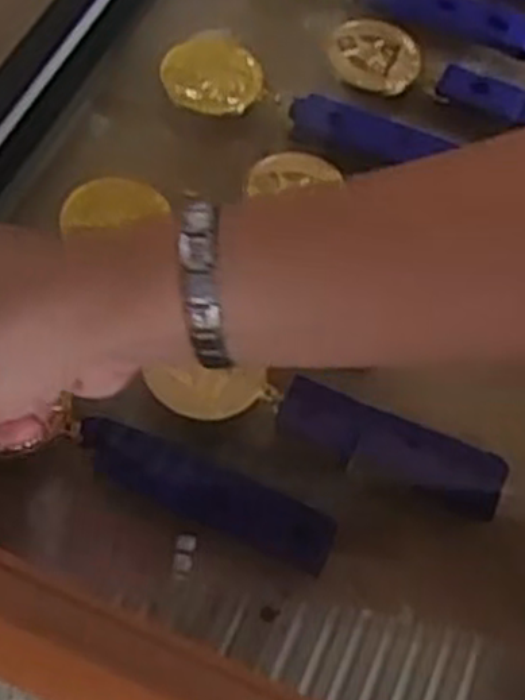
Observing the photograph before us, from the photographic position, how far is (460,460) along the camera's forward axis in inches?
16.14

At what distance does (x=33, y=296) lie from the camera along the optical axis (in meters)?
0.296

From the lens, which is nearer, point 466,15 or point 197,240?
point 197,240

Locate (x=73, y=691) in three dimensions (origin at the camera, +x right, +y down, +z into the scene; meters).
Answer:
(-0.060, 0.109, 0.317)

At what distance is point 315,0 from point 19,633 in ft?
1.235

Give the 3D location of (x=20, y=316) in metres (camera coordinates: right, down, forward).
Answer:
(-0.070, -0.010, 0.295)

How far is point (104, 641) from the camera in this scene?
336 mm

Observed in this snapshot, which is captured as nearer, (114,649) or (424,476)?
(114,649)

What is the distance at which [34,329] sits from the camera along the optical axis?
29.6cm

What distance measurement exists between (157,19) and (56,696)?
37.3 cm

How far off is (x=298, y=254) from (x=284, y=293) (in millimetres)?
12

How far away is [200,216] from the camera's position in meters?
0.295

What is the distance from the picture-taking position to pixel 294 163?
0.477 m

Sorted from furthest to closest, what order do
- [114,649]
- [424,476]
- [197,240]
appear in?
1. [424,476]
2. [114,649]
3. [197,240]

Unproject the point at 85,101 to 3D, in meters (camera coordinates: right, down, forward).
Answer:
(-0.088, -0.122, 0.512)

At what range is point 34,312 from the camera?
0.295m

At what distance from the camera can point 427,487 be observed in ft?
1.340

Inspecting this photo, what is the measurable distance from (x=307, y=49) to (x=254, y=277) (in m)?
0.315

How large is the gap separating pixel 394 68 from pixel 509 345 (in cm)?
25.7

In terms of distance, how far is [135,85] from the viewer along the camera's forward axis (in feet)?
1.752

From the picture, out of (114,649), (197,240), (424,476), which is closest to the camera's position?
(197,240)
